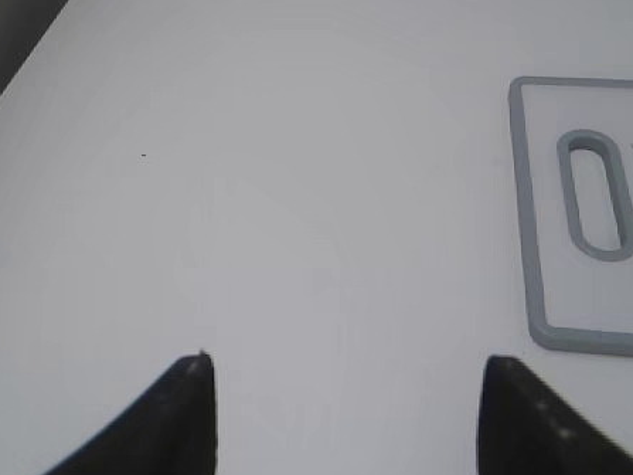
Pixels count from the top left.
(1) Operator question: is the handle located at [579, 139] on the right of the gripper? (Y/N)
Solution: Y
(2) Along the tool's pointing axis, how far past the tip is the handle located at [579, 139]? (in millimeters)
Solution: 370 mm.
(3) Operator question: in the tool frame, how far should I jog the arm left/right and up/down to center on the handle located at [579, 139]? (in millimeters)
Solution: 165 mm to the right / 41 mm down.
